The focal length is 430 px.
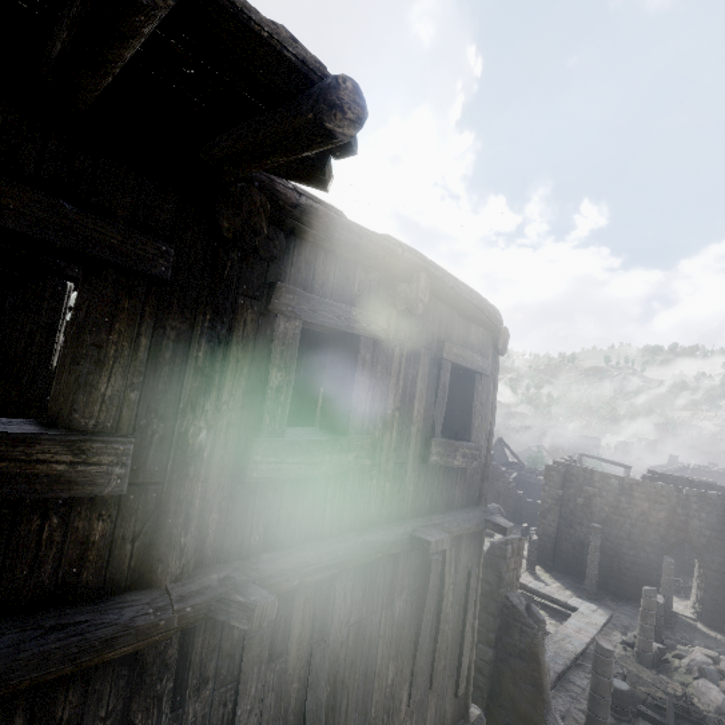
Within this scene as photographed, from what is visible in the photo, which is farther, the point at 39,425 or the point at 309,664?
the point at 309,664

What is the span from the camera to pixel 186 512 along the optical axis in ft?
8.90

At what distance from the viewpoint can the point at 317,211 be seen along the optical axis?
3421mm

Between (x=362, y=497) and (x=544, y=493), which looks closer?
(x=362, y=497)

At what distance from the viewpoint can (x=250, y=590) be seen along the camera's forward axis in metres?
2.87

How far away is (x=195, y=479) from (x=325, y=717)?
2.58 meters

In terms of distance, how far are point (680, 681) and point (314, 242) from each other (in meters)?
22.8

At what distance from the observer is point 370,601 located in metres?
4.14

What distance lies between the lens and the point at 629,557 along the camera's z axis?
84.1 feet

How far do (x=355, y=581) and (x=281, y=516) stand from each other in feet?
3.83

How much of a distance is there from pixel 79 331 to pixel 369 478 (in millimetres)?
2700

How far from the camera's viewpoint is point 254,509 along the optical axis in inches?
125

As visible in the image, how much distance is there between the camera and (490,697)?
1097 cm

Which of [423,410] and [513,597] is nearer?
[423,410]

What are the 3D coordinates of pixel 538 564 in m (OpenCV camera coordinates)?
(11.70, 13.32, 28.47)

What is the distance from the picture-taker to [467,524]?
17.9 feet

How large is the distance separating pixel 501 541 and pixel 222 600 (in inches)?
395

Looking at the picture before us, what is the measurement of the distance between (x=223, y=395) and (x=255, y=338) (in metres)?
0.47

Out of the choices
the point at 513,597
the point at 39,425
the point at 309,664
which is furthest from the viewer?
the point at 513,597

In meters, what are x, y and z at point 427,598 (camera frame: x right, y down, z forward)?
(0.73, 2.62, 4.81)

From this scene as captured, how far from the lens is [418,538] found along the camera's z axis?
440 cm

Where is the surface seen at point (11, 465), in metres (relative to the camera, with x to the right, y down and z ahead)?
(-1.63, 0.47, 2.03)

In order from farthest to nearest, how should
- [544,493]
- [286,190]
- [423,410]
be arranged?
1. [544,493]
2. [423,410]
3. [286,190]
